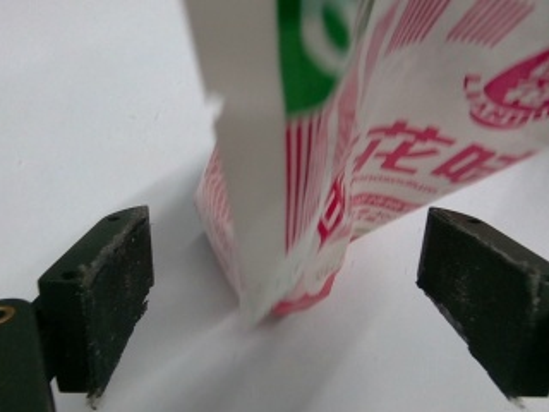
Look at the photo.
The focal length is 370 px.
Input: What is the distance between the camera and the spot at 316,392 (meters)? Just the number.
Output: 0.162
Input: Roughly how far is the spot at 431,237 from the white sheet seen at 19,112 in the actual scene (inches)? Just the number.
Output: 9.5
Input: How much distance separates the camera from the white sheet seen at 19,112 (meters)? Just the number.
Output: 0.220
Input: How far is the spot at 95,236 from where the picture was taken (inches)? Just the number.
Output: 3.1
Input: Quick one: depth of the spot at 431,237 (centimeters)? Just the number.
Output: 9.6
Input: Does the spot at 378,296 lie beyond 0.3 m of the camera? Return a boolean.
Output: false
